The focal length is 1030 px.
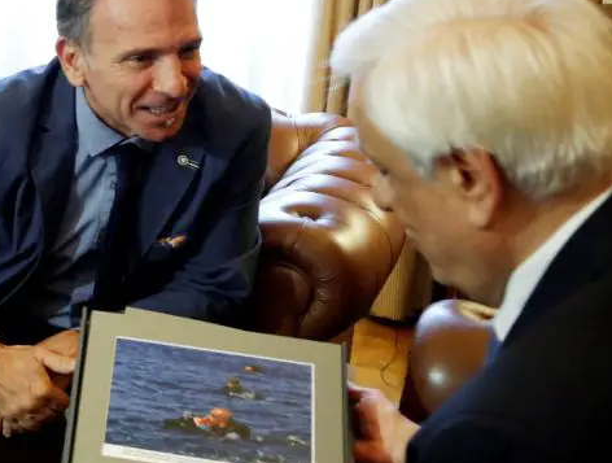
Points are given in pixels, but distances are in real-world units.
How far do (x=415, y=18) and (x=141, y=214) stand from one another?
813 millimetres

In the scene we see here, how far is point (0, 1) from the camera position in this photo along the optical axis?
314 cm

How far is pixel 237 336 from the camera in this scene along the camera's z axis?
1329 mm

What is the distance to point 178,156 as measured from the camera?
167 centimetres

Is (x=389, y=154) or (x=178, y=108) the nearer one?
(x=389, y=154)

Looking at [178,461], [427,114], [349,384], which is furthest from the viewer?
[349,384]

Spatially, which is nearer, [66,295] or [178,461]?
[178,461]

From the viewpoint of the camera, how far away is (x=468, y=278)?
41.1 inches

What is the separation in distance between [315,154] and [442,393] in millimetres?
775

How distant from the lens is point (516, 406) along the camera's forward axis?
0.81 m

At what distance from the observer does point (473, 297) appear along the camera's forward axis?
1.08 m

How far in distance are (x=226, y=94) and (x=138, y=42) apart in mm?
243

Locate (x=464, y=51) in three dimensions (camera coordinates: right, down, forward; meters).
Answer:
(0.14, -0.16, 0.90)

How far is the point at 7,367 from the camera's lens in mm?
1481

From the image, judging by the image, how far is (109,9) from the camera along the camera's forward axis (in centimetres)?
153

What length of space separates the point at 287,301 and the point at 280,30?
1.55m

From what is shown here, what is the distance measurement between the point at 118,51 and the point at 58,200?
0.26 meters

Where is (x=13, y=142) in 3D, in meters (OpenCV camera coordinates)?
(-0.45, -0.14, 1.58)

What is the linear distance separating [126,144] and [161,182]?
0.27ft

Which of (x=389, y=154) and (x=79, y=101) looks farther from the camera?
(x=79, y=101)

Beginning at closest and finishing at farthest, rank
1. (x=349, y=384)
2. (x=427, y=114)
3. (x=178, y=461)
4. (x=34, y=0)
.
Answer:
(x=427, y=114), (x=178, y=461), (x=349, y=384), (x=34, y=0)

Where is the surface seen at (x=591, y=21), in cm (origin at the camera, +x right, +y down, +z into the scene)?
(26, -19, 95)

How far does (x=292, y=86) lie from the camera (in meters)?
3.07
